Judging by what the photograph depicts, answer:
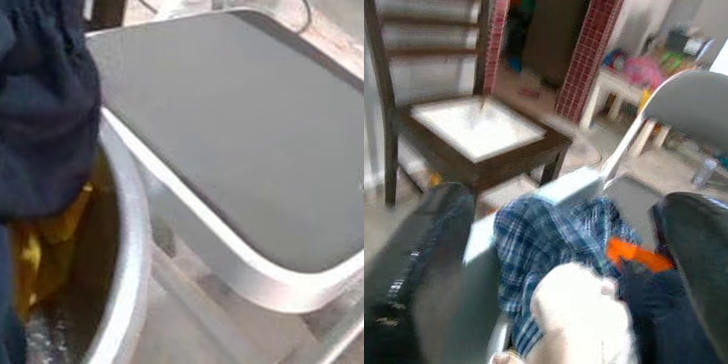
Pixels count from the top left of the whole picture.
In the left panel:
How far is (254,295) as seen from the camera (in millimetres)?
518

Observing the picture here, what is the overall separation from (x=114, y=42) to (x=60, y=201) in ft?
1.53

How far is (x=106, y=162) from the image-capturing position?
28.5cm

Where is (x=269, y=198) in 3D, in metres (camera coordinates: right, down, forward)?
(0.076, 0.015, 0.561)

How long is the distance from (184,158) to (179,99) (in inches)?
3.77

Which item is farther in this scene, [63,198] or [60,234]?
[60,234]

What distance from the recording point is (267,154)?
0.61 metres

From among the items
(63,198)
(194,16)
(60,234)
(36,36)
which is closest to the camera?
(36,36)

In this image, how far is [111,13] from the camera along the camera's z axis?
0.93 metres

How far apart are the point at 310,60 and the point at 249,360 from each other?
0.38 metres

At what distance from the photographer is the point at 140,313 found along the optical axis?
0.24 metres

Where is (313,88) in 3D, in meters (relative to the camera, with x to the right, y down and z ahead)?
(0.151, -0.108, 0.732)

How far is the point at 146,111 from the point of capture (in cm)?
61.0

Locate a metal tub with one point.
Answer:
(93, 292)

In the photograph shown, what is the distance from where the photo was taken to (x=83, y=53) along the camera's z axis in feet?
0.78

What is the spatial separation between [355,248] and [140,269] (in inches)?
13.12

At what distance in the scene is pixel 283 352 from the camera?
958 millimetres
